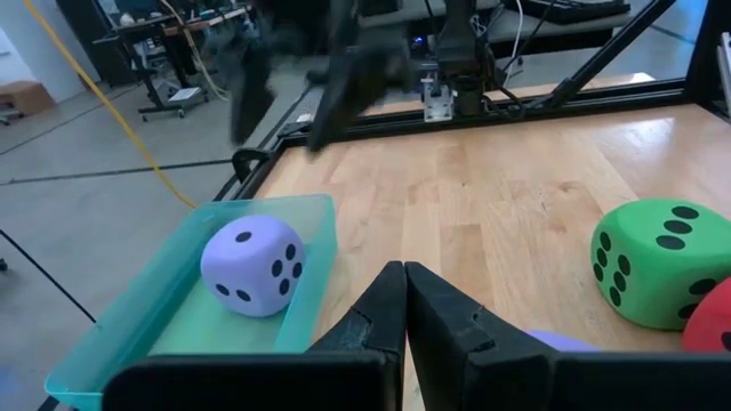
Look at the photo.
Measured from the camera, the teal tray near (166, 319) is 396 millimetres away.
In gripper coordinates, the vertical delta from the gripper's pointing axis to the teal tray near (166, 319) is 191 millimetres down.
The lateral correction needed for the green die near (660, 241) is to the right.
Projected onto the approach axis, the distance from the fingertips to the green die near (660, 241) comes to 151 millimetres.
To be in line with the teal tray near (166, 319), the fingertips should slide 229 millimetres left.
To line up with the purple die near (252, 262), the gripper must shift left.
